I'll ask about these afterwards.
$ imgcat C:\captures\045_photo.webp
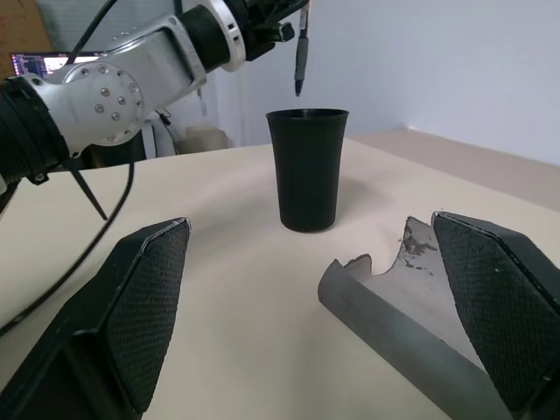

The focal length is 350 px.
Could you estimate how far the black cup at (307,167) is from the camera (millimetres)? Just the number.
334
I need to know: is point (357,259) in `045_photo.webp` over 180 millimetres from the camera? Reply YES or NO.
YES
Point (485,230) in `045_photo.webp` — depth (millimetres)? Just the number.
79
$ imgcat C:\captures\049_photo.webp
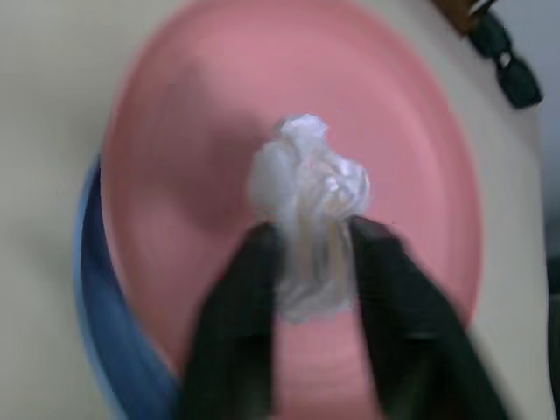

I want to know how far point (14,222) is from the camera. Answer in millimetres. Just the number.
126
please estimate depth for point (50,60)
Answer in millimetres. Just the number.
154
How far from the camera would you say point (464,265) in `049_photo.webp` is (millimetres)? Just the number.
204
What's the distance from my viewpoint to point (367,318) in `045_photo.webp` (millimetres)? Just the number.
235
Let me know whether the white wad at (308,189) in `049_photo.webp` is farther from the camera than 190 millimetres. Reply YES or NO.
NO
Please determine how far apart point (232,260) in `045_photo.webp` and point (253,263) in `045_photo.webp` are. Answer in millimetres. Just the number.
21
